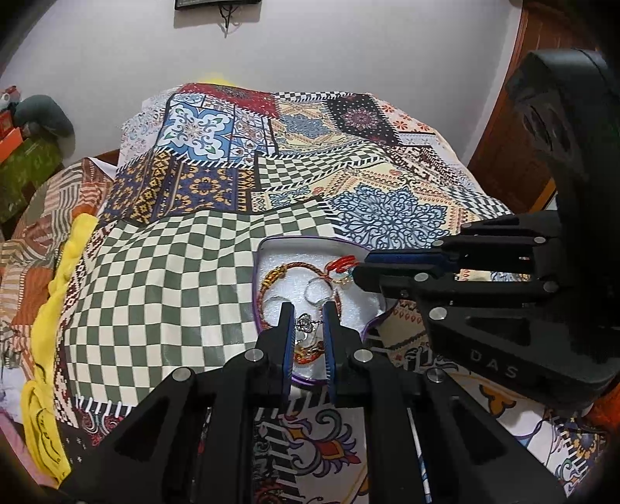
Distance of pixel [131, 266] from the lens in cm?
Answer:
Approx. 15.5 cm.
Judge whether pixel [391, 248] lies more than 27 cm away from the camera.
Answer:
No.
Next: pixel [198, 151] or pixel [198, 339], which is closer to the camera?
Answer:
Pixel [198, 339].
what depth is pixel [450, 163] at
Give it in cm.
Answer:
Approx. 48.2 cm.
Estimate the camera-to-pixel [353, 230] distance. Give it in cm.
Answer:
Approx. 21.2 cm.
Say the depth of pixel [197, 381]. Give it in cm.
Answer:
Approx. 6.5 cm.
